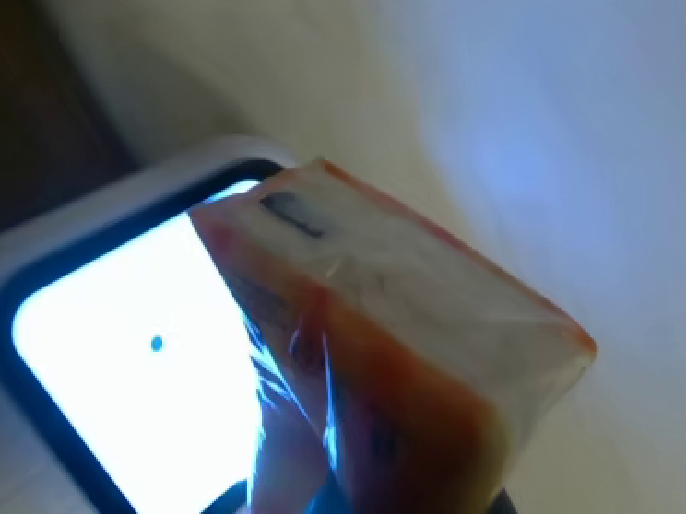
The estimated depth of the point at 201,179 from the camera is 16 cm.
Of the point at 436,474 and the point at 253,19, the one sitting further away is the point at 253,19.
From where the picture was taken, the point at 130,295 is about 15 cm away.
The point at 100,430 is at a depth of 14 cm.
